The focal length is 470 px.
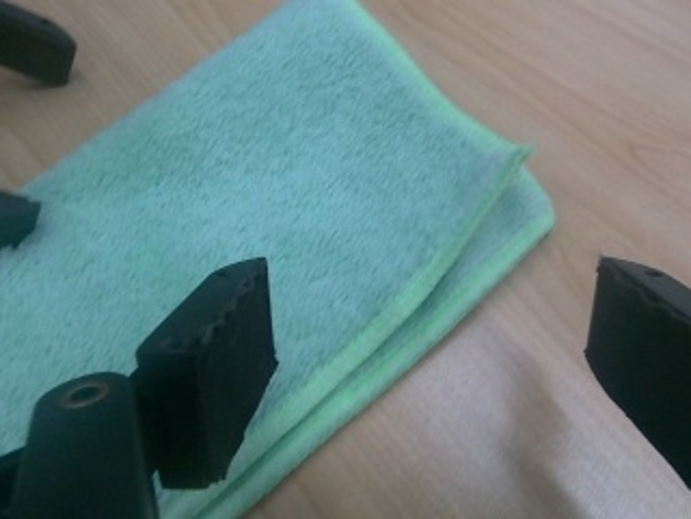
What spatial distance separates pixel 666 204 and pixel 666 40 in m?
0.083

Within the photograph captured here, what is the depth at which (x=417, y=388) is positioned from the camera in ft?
0.420

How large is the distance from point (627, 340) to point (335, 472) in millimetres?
78

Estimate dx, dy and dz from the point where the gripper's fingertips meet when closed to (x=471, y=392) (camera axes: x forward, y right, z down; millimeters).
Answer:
(14, 15, 30)

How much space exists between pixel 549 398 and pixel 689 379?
59mm

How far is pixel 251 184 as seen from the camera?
154 mm

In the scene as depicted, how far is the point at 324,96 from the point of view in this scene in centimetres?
15.5

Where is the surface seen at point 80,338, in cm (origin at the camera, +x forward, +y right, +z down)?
(14.0, -7.4, 2.2)

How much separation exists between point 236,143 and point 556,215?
0.350 feet

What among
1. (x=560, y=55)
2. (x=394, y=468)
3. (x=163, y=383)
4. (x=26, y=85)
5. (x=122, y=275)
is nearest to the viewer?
(x=163, y=383)

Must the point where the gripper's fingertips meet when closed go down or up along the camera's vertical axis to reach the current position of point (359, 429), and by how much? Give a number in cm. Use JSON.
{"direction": "down", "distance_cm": 3.9}

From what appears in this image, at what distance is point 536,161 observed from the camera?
6.21 inches

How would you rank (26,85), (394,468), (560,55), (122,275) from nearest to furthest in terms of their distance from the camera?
(394,468), (122,275), (560,55), (26,85)

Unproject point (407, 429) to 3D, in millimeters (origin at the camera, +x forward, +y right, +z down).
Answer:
(124, 17, 45)

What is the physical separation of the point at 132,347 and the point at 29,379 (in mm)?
31

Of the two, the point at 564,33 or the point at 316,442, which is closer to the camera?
the point at 316,442

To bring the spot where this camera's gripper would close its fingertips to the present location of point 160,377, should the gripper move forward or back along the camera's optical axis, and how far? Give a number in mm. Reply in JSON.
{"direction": "back", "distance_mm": 44}

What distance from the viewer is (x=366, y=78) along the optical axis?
15.4 centimetres

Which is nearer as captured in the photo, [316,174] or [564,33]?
[316,174]

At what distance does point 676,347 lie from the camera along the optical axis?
0.226 ft

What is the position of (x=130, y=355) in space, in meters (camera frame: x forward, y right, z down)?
(0.126, -0.055, 0.025)

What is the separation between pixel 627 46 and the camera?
17.9 centimetres

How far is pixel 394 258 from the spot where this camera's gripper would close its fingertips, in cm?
2.7

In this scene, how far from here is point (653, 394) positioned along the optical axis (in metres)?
0.074

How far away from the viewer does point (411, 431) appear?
123 millimetres

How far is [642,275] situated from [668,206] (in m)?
0.084

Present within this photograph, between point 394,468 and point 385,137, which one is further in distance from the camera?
point 385,137
